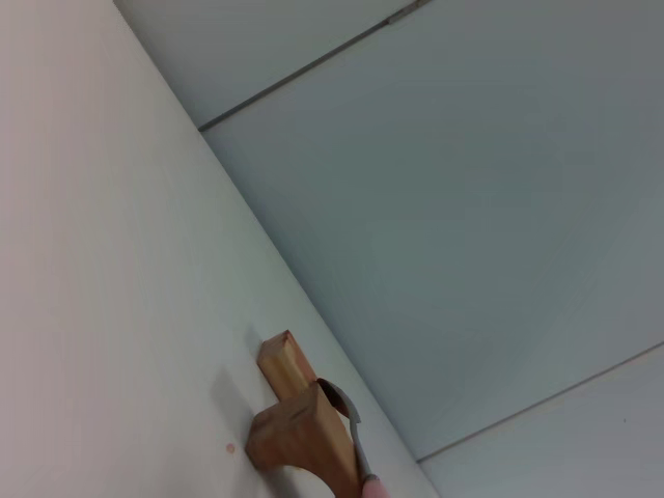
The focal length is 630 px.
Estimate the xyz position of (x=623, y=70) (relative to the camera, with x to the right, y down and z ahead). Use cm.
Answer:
(22.8, -14.0, 49.0)

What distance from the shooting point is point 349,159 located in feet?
1.618

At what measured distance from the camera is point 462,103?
0.485 m

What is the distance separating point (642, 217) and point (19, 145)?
0.514m

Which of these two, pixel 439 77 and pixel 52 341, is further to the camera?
pixel 439 77

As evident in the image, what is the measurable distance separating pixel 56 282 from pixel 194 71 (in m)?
0.318

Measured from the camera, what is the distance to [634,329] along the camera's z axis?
0.605m

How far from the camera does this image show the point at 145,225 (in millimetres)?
250

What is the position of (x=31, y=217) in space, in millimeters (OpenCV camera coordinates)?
(-79, -9, 171)

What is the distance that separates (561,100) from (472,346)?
23.1 centimetres

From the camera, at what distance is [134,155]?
0.286 metres

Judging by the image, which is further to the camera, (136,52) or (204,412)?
(136,52)

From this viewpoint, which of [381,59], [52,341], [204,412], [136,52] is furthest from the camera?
[381,59]

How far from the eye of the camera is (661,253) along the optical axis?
22.42 inches

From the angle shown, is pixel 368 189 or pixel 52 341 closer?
pixel 52 341

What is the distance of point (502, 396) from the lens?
0.622 meters

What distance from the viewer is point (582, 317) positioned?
1.940 ft

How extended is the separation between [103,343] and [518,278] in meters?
0.454

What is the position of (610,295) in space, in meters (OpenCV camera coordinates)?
(0.261, 0.040, 0.584)

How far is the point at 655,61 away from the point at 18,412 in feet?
1.682

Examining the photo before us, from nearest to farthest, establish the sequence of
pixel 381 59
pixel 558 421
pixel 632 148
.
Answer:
pixel 381 59 → pixel 632 148 → pixel 558 421

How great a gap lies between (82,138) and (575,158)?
1.337 feet

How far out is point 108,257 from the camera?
0.202m
